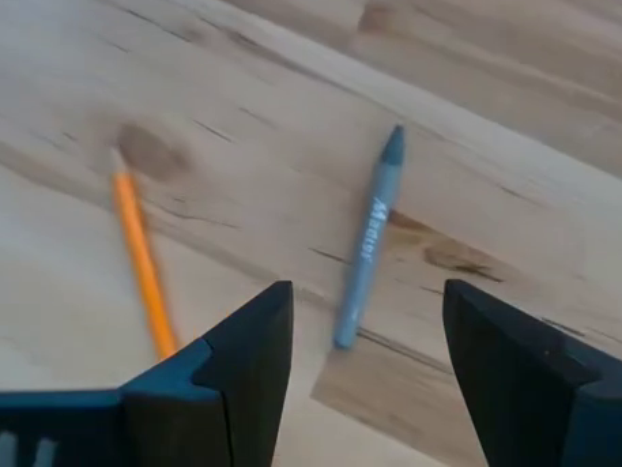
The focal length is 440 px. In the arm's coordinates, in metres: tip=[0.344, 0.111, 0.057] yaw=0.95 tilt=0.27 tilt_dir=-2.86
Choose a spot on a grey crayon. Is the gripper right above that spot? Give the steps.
Grey crayon: pixel (368, 244)
Going straight down, the gripper lands at: (395, 241)
Offset right in the picture ≈ -0.010 m
Offset up in the picture ≈ -0.001 m
Picture right, in the arm's axes = (cos(yaw), sin(yaw)) = (cos(0.95), sin(0.95)) = (0.582, 0.813)
Picture up, in the arm's axes = (-sin(yaw), cos(yaw)) = (-0.813, 0.582)
Move = offset right × picture right + offset up × picture up = -0.010 × (0.582, 0.813) + (-0.001) × (-0.813, 0.582) = (-0.005, -0.009) m
Target = tip + move = (0.344, 0.111) + (-0.005, -0.009) = (0.339, 0.102) m
Length of the move = √((-0.005)² + (-0.009)²) = 0.010 m
Lined up (within 0.02 m)? 0.010 < 0.02, so yes
